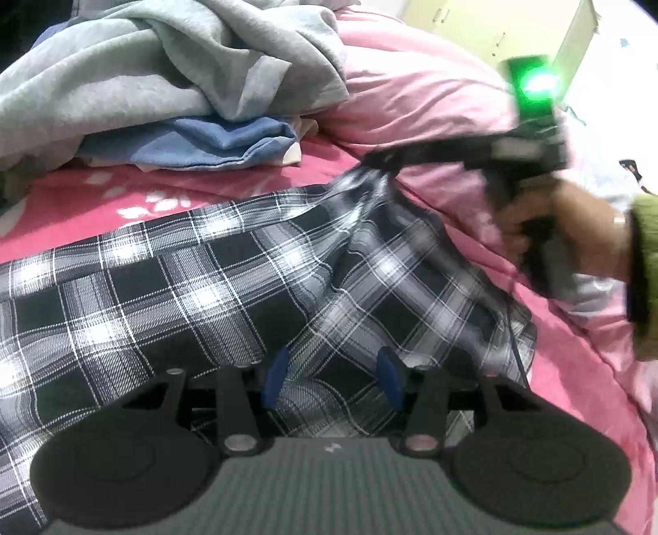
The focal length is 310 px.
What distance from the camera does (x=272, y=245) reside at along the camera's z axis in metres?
0.20

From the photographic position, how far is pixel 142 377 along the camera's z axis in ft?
0.37

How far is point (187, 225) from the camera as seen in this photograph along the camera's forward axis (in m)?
0.18

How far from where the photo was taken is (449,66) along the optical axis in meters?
0.30

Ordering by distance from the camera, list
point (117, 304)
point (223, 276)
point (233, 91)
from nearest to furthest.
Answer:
point (117, 304) < point (223, 276) < point (233, 91)

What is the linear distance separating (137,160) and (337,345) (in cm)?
20.4

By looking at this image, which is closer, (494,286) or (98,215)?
(98,215)

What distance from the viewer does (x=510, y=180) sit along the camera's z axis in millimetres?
172

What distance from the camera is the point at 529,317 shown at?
0.25 metres

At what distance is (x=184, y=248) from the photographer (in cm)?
17.1

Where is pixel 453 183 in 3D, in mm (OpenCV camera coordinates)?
(140, -107, 315)

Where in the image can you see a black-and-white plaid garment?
[230, 280]

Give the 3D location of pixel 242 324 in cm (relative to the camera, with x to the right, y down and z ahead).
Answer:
(-4.5, 2.4, 15.3)

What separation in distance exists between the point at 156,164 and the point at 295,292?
0.497 ft

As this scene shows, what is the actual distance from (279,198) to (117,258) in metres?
0.13

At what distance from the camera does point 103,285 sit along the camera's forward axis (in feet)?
0.43

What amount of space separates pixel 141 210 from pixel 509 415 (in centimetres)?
23.4

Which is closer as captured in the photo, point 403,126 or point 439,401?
point 439,401
